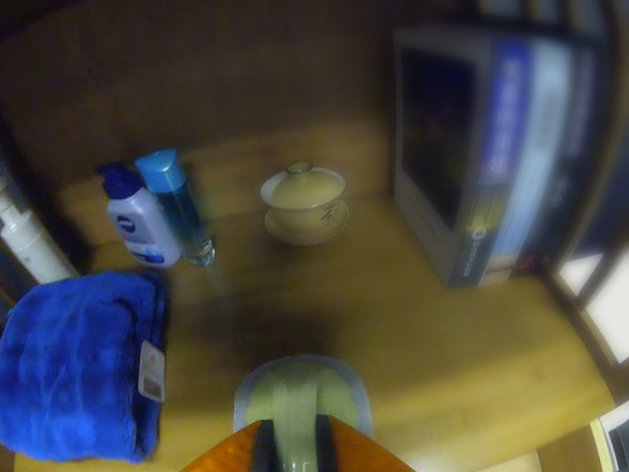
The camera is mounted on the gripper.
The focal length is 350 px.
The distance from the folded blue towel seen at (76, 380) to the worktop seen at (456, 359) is 30.0cm.
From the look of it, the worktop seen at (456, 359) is 25.3cm from the camera.
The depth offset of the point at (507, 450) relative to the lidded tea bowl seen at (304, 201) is -16.2cm.
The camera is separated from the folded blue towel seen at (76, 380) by 19.3cm.
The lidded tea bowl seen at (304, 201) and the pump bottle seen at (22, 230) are 29.6cm apart.
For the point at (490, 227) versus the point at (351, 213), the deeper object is the point at (351, 213).
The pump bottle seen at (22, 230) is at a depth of 26.8cm.
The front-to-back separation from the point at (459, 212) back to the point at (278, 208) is 7.6cm.
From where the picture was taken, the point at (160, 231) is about 34.1cm away.
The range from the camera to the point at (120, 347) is 22.0cm.
